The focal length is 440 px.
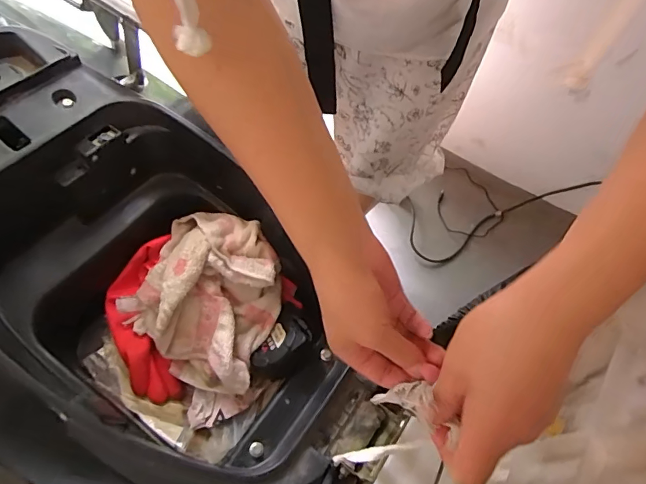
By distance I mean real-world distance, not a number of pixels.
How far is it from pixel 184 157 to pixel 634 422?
51.2 centimetres

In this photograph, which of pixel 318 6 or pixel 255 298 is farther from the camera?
pixel 255 298

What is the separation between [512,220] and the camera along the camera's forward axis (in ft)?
3.64

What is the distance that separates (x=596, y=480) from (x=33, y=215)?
54.4 centimetres

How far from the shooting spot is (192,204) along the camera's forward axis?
2.040ft

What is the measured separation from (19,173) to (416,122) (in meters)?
0.46

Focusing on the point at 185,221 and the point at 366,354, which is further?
the point at 185,221

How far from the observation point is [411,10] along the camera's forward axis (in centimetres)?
39.4

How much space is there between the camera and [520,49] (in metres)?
0.77

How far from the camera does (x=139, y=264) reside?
1.892 feet

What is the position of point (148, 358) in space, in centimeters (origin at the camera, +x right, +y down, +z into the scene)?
(-21.4, 14.4, 53.9)

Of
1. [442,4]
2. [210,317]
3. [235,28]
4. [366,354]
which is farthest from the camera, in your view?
[210,317]

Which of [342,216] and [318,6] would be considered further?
[318,6]

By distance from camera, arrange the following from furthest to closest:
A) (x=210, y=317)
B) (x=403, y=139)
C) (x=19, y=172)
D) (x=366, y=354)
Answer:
(x=403, y=139)
(x=210, y=317)
(x=19, y=172)
(x=366, y=354)

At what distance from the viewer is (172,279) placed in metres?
0.52

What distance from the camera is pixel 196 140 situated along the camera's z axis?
0.55 metres

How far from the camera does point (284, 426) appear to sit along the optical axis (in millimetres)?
515

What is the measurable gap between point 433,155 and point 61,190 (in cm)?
54.3

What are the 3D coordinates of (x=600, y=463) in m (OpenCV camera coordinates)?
(0.165, 0.133, 0.262)

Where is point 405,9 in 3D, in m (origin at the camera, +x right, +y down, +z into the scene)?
(0.074, -0.210, 0.395)

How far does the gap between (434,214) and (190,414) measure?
0.80 metres

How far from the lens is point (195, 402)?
53.4 centimetres

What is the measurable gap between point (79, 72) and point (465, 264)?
2.978 feet
